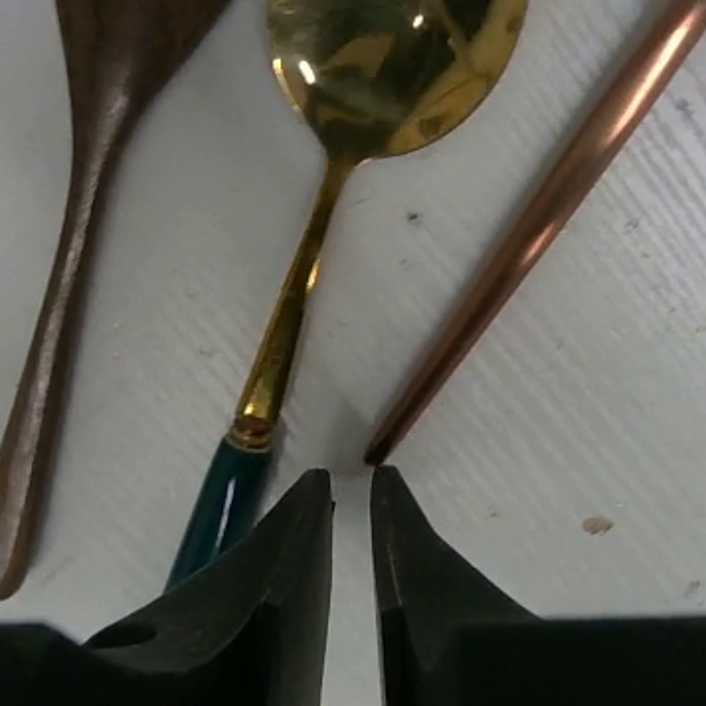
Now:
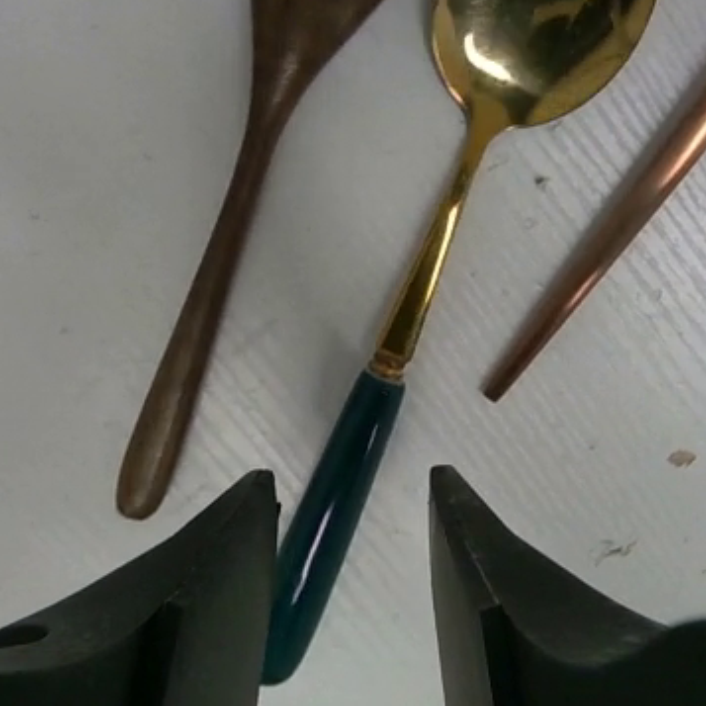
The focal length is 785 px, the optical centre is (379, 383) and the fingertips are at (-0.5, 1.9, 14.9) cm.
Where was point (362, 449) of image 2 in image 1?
[219, 529]
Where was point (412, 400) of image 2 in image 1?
[280, 469]
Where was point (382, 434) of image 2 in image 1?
[244, 511]
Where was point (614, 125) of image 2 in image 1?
[495, 151]
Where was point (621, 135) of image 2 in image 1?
[506, 162]
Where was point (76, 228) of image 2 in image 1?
out of view
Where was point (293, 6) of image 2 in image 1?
[110, 34]
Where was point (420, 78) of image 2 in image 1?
[272, 105]
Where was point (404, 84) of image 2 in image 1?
[255, 112]
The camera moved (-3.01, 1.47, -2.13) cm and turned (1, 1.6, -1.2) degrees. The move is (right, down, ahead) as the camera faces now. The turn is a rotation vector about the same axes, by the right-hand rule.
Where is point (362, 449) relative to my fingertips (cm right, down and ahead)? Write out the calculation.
In image 1: (219, 529)
Lens distortion: small
Corrected for the turn = (219, 529) rotated by (-1, -1.6, 1.2) degrees = (192, 541)
Parallax in x = 192 − 362 = -170 px
Pixels from centre = 192 − 379 = -187 px
Depth = (focal length × move right − pixels from centre × move ahead) ÷ parallax = (785 × (-3.01) − (-187) × (-2.13)) ÷ (-170) = (-2362.85 − 398.31) ÷ (-170) = -2761.16 ÷ (-170) = 16.2 cm
Right of the camera = (x − centre x) × depth ÷ focal length = (362 − 379) × 16.2 ÷ 785 = -0.4 cm
Down from the camera = (y − centre y) × depth ÷ focal length = (449 − 383) × 16.2 ÷ 785 = 1.4 cm
From the fingertips = (right, down, depth) − fingertips = (-0.4, 1.4, 16.2) − (-0.5, 1.9, 14.9) = (0.1, -0.5, 1.3) cm
Would closing now pinch that exact spot? maybe
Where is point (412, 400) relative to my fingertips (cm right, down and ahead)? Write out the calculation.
In image 1: (280, 469)
Lens distortion: small
Corrected for the turn = (280, 469) rotated by (-1, -1.6, 1.2) degrees = (255, 481)
Parallax in x = 255 − 412 = -157 px
Pixels from centre = 255 − 379 = -124 px
Depth = (focal length × move right − pixels from centre × move ahead) ÷ parallax = (785 × (-3.01) − (-124) × (-2.13)) ÷ (-157) = (-2362.85 − 264.12) ÷ (-157) = -2626.97 ÷ (-157) = 16.7 cm
Right of the camera = (x − centre x) × depth ÷ focal length = (412 − 379) × 16.7 ÷ 785 = 0.7 cm
Down from the camera = (y − centre y) × depth ÷ focal length = (400 − 383) × 16.7 ÷ 785 = 0.4 cm
From the fingertips = (right, down, depth) − fingertips = (0.7, 0.4, 16.7) − (-0.5, 1.9, 14.9) = (1.2, -1.5, 1.8) cm
Would closing now pinch that exact spot? no
